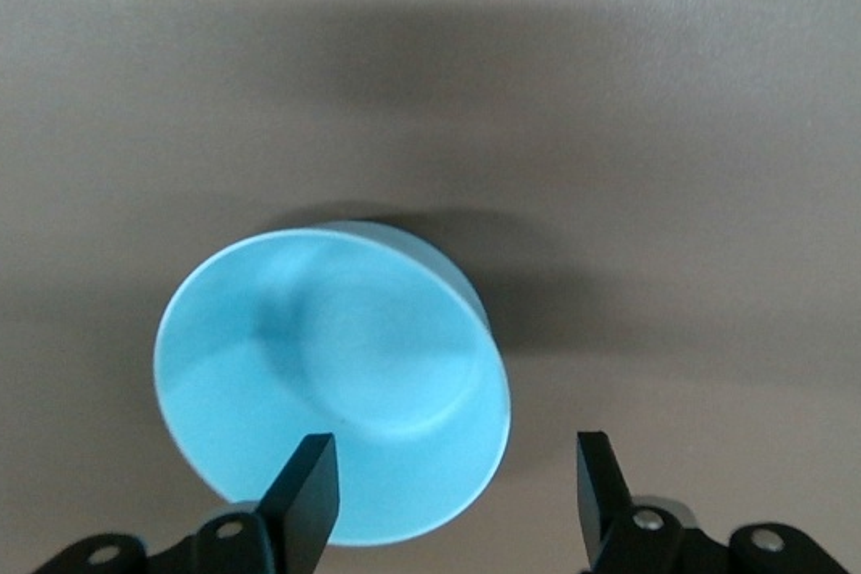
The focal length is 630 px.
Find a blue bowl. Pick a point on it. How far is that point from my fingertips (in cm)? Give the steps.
Where the fingertips would meet: at (456, 461), depth ≈ 16.4 cm
Blue bowl: at (344, 329), depth ≈ 25.1 cm
Forward = object depth - fingertip depth = 25.1 - 16.4 = 8.7 cm
Right of the fingertips ≈ -5.1 cm
Down from the fingertips ≈ -2.2 cm
Distance = √(forward² + right² + down²) = √(8.7² + (-5.1)² + (-2.2)²) = 10.3 cm
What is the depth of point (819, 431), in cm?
24.7
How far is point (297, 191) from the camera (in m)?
0.235
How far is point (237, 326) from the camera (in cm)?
24.1
